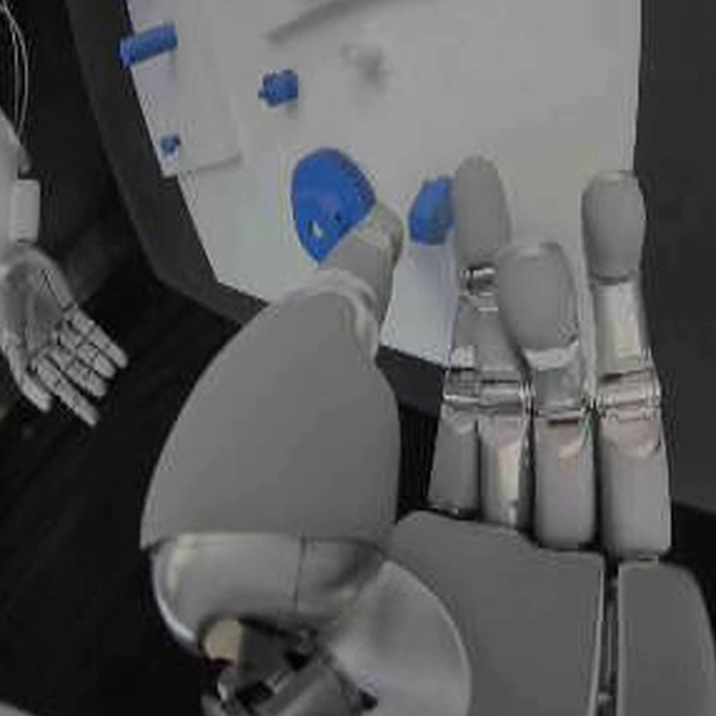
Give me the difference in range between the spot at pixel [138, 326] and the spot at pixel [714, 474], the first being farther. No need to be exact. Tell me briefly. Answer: 0.98 m more distance.
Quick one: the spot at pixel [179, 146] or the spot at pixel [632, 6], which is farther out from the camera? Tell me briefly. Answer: The spot at pixel [179, 146].
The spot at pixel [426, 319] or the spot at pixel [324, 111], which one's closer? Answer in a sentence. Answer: The spot at pixel [324, 111] is closer.
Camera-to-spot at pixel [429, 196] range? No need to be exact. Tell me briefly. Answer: Around 0.12 m.
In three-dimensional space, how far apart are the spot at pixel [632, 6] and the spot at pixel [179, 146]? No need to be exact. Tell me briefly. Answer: Around 0.31 m.
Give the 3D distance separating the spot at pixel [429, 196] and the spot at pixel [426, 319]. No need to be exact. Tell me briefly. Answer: Around 0.07 m.
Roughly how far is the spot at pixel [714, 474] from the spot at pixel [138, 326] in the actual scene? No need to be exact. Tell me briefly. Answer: ~1.39 m
